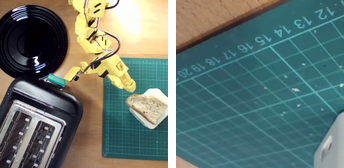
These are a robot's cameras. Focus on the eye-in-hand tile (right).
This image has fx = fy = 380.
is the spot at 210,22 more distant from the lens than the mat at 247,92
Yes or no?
No

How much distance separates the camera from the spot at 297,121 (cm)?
Around 30 cm

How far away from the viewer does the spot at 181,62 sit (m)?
Around 0.26 m

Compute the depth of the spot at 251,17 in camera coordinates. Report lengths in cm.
Around 22 cm

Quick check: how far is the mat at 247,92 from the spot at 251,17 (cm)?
Around 7 cm

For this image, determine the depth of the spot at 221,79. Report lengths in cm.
Around 27 cm

